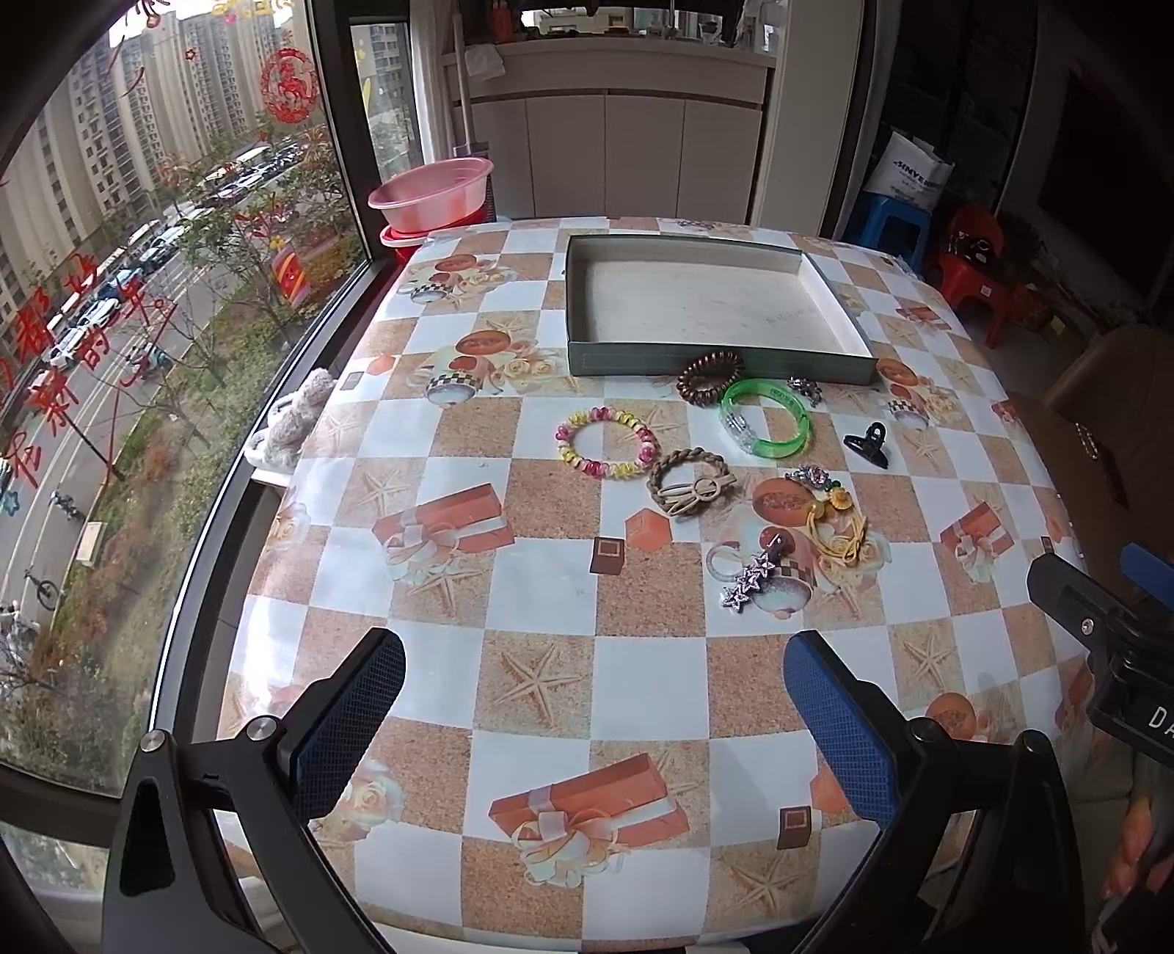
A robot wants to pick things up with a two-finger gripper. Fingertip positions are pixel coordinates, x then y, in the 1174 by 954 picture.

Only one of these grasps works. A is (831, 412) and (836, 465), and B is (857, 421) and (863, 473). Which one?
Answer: B

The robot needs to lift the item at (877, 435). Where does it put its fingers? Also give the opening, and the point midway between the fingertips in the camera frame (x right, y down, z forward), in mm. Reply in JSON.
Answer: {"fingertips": [[844, 453], [890, 445]], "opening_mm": 56, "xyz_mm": [232, -44, 328]}

